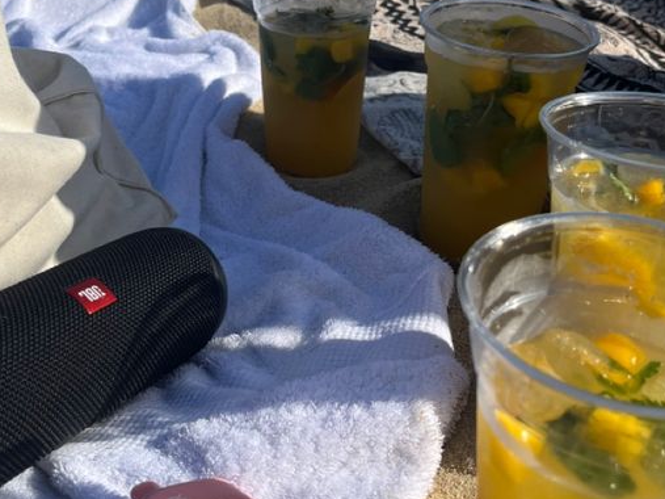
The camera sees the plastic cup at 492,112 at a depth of 620 mm.
